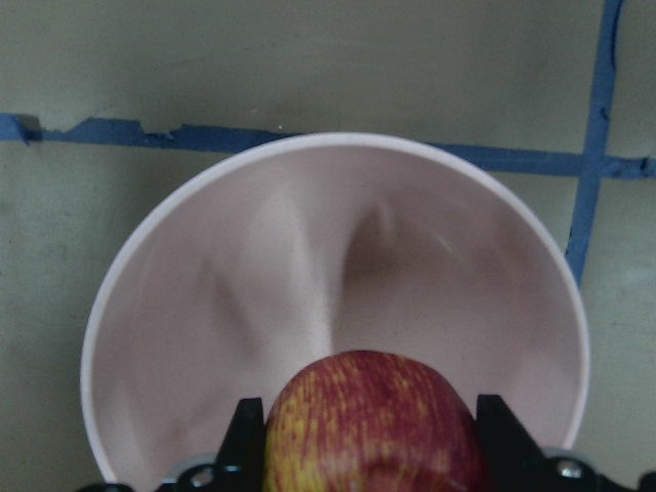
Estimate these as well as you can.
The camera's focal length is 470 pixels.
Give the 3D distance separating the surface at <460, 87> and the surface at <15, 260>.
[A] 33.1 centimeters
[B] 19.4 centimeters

B

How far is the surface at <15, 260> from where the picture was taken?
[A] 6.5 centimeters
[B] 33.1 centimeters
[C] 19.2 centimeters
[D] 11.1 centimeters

C

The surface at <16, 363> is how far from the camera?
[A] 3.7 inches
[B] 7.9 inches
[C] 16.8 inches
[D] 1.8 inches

B

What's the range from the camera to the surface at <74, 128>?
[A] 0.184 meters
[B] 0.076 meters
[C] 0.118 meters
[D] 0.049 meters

A

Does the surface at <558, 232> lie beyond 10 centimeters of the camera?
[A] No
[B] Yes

B

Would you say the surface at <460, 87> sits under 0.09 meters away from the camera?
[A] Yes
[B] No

B

